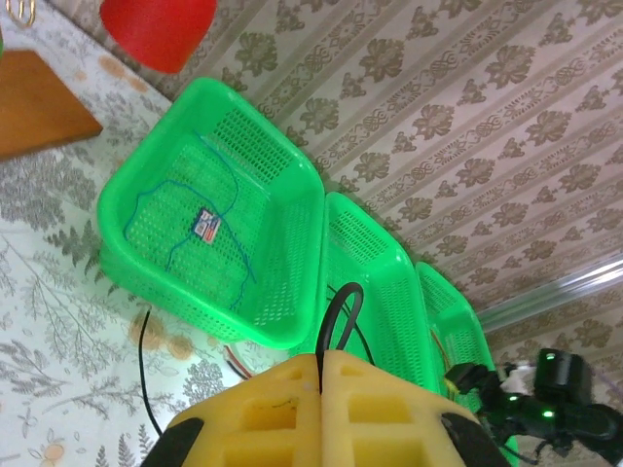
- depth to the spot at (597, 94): 600 millimetres.
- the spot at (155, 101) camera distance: 597 millimetres.
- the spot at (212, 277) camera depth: 501 millimetres.
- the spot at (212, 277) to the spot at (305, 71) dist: 353 millimetres.
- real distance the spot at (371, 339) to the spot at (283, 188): 317 millimetres.
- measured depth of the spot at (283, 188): 674 millimetres.
